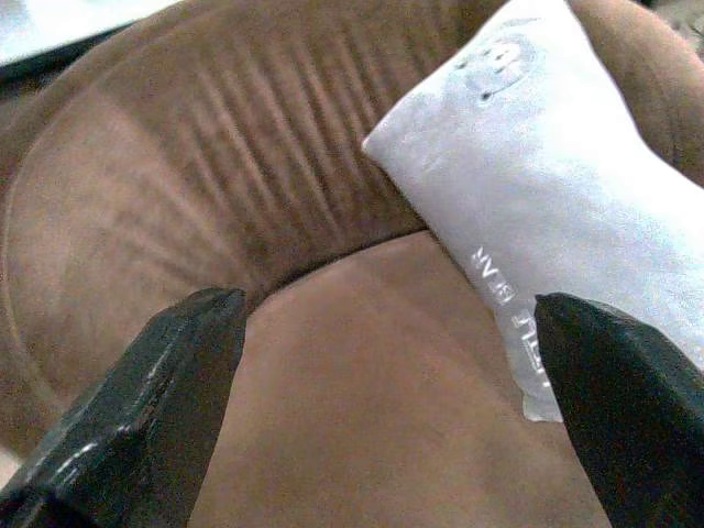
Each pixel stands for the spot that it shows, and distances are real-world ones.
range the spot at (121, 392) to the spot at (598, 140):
17.5 inches.
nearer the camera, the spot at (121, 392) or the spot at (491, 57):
The spot at (121, 392).
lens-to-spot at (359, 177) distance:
24.5 inches.
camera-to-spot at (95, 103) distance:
20.0 inches.
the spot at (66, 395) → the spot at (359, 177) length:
16.6 inches.
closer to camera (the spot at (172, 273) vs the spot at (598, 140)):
The spot at (598, 140).
